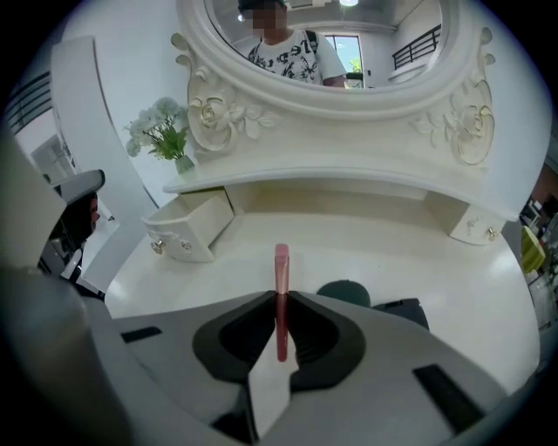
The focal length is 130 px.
(1) So how much further back is the drawer near column 179, row 245 than the surface at column 370, row 290, then?
Solution: around 37 millimeters
(2) Distance of the surface at column 237, row 280 from the lens?
Solution: around 158 millimeters
(3) Is the surface at column 194, row 133 more in the foreground than the surface at column 188, row 264?
Solution: no
(4) Using depth, how far is the surface at column 193, row 304 from the drawer near column 179, row 245?
Solution: around 85 millimeters
(5) the depth at the surface at column 339, row 158?
Solution: around 155 millimeters
(6) Distance from camera to the surface at column 236, row 165: does it exceed 400 millimeters?
Solution: no
(7) Camera distance of the surface at column 193, row 304?
Solution: around 140 millimeters
